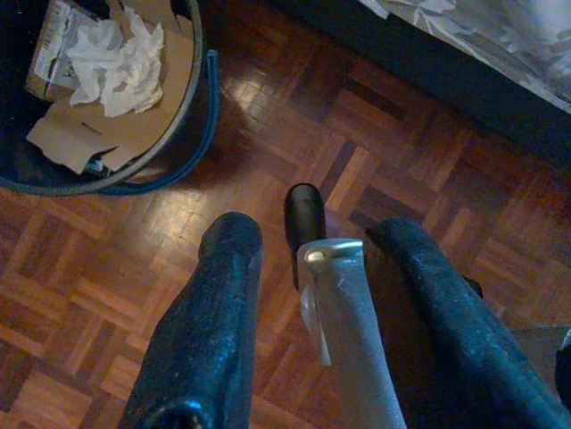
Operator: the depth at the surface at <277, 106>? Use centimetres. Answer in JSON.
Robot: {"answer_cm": 63.8}
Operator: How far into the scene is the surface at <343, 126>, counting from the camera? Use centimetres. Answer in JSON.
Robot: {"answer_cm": 64.4}
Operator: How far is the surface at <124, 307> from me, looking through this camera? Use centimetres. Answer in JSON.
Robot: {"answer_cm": 65.1}
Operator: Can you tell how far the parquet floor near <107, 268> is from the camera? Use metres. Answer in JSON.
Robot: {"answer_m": 0.647}
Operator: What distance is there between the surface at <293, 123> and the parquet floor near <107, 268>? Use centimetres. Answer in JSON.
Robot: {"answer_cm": 42.2}
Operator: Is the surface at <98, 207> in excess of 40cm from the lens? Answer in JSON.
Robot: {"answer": true}
